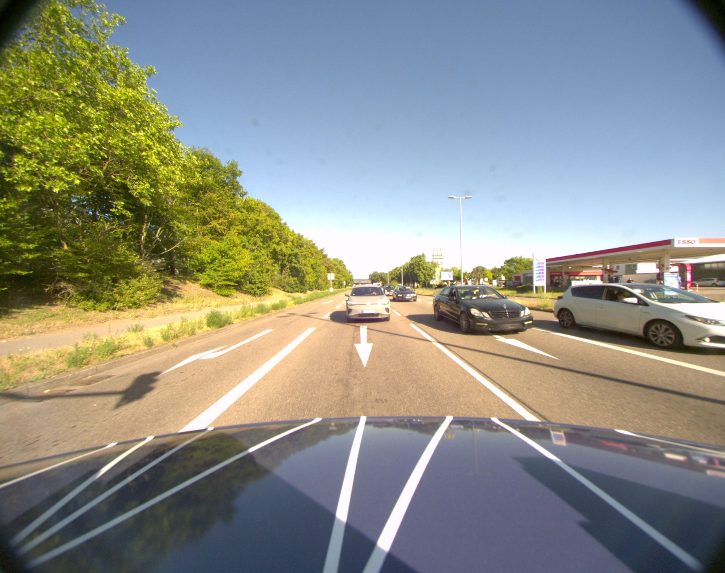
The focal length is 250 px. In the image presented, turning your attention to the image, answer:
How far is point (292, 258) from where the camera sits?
122ft

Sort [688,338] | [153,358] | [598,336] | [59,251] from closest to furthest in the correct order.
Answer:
1. [688,338]
2. [153,358]
3. [598,336]
4. [59,251]

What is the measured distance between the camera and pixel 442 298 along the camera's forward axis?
10.3 meters

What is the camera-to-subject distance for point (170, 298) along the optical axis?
15.4 meters

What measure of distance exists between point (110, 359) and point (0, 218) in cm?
593

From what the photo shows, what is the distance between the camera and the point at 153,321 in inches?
456

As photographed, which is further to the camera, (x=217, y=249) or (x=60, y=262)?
(x=217, y=249)

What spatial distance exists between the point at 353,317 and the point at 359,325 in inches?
27.3

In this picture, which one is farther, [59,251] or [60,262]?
[59,251]

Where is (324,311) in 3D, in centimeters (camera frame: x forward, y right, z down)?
(1730, -265, 151)

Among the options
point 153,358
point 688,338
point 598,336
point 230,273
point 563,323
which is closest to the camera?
point 688,338

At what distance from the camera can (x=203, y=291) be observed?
19682 mm

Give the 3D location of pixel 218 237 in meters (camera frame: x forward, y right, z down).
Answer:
(22.91, -13.12, -4.68)

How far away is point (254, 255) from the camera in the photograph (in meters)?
25.0

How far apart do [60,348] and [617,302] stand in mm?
14975

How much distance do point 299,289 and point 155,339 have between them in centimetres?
3421

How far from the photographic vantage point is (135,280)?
1299 centimetres

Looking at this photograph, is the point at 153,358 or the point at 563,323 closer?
the point at 153,358

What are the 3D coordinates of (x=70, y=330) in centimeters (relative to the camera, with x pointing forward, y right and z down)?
(852, -984, 137)

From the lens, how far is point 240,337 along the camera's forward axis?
29.5 ft

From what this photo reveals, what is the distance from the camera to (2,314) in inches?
323

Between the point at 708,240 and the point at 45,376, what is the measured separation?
167 feet

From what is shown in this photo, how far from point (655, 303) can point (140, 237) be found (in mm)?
23716
